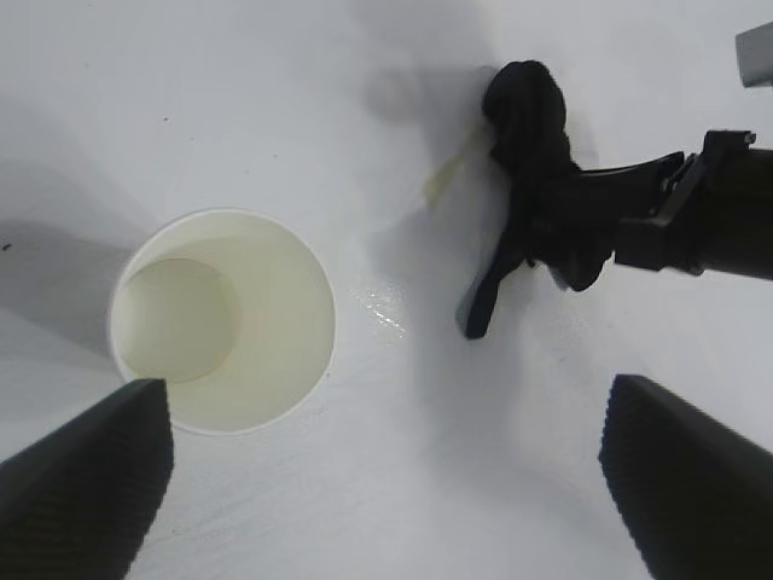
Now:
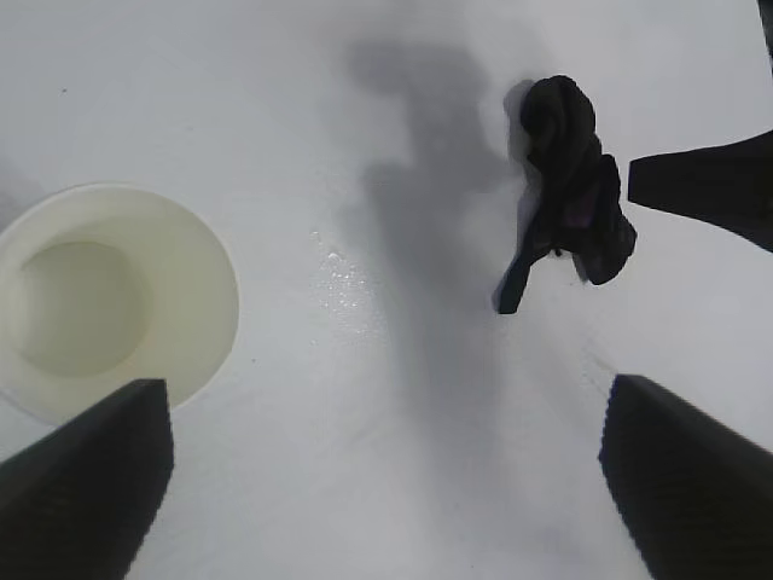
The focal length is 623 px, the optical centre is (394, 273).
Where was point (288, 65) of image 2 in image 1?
[366, 96]
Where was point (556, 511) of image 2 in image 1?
[611, 536]
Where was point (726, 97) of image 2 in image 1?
out of view
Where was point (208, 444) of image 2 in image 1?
[286, 453]
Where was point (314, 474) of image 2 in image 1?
[381, 487]
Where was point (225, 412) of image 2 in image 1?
[301, 424]
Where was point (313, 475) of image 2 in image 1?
[380, 488]
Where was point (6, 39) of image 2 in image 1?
[121, 72]
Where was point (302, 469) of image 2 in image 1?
[370, 482]
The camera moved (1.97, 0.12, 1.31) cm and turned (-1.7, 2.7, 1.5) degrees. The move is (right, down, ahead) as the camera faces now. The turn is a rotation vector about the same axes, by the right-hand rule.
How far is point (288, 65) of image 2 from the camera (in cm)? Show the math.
In image 1: (366, 96)
Lens distortion: small
Corrected for the turn = (366, 96) rotated by (1.7, -2.7, -1.5) degrees = (331, 76)
Shift in x = 331 − 288 = 43 px
Pixels from centre = 331 − 394 = -63 px
Depth = (focal length × move right − pixels from centre × move ahead) / shift = (623 × 1.97 − (-63) × 1.31) / 43 = (1227.31 − (-82.53)) / 43 = 1309.84 / 43 = 30.5 cm
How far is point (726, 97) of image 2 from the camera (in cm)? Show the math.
In image 1: out of view, so can't triangulate
Depth ≈ 51.7 cm
